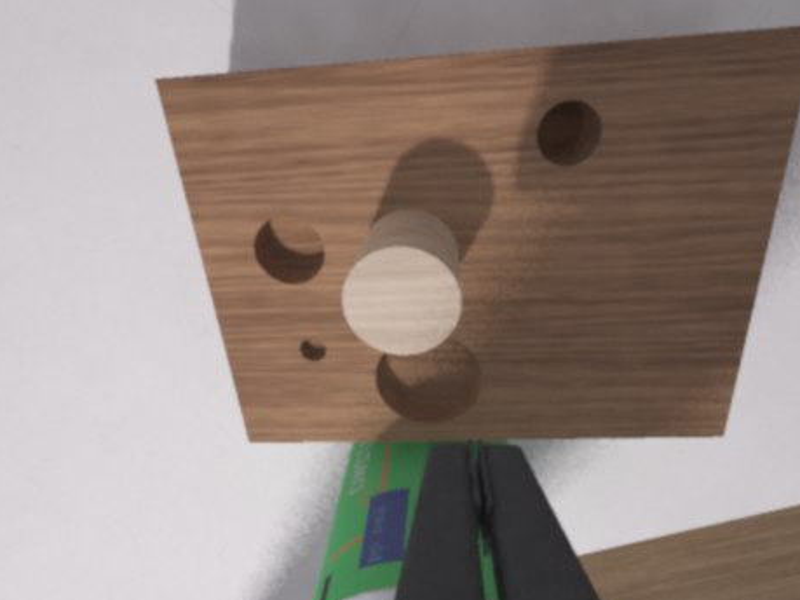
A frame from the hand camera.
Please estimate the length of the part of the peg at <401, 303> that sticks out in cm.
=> 3.4
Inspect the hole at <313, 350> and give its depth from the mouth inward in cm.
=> 0.5
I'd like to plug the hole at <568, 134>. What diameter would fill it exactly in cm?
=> 1.7
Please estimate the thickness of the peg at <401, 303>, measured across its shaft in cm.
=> 2.9
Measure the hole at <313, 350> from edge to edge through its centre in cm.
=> 0.9
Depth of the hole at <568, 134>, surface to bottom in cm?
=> 2.0
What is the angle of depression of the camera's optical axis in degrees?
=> 65
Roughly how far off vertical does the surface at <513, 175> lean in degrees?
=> 90
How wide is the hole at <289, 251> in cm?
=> 2.2
